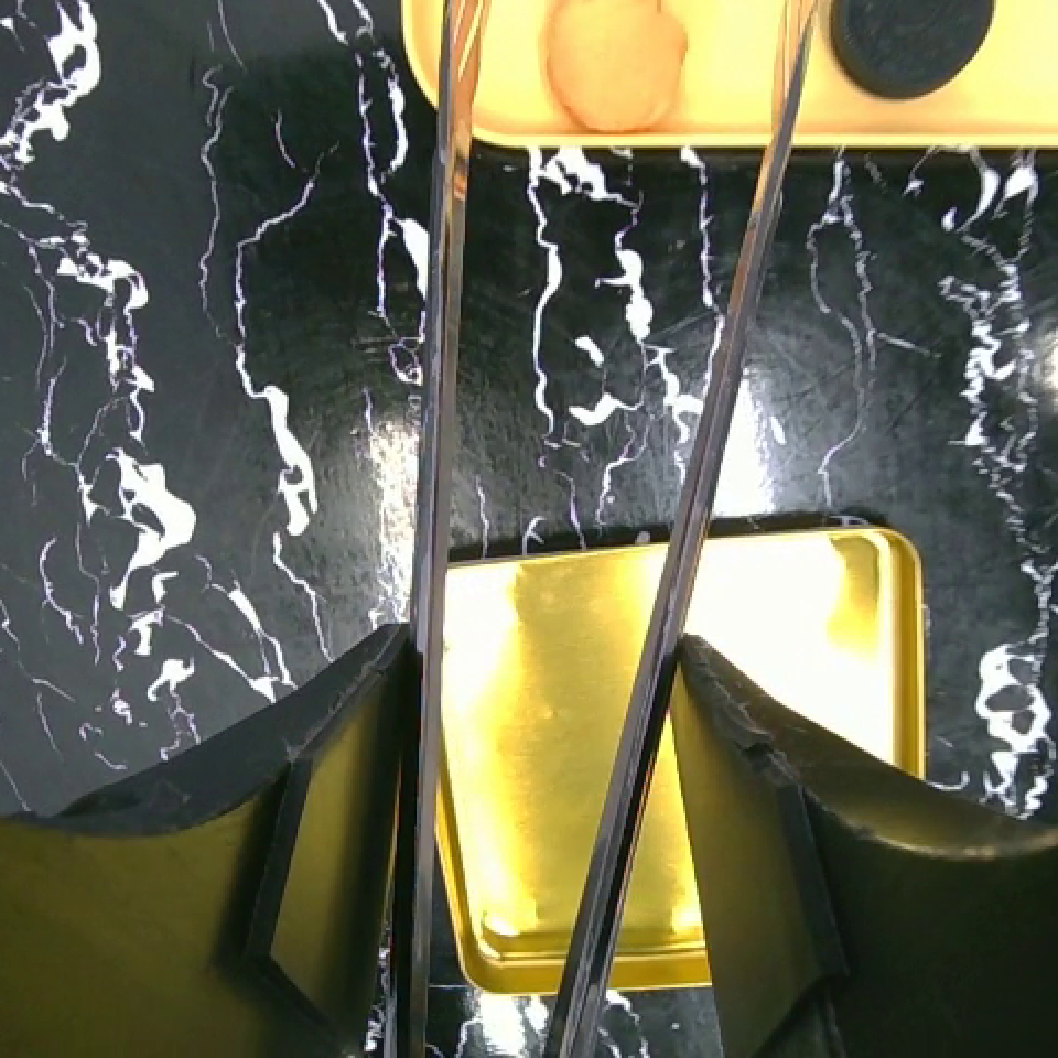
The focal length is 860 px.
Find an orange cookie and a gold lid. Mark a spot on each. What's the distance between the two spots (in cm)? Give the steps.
Orange cookie: pixel (609, 56), depth ≈ 25.3 cm
Gold lid: pixel (774, 640), depth ≈ 30.9 cm
Gap across the image ≈ 19.1 cm
Depth gap = 30.9 − 25.3 = 5.6 cm
Total distance = √(gap across the image² + depth gap²) = √(19.1² + 5.6²) = 19.9 cm
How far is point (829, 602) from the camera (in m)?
0.305
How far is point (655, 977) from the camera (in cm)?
33.5
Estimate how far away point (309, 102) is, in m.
0.274
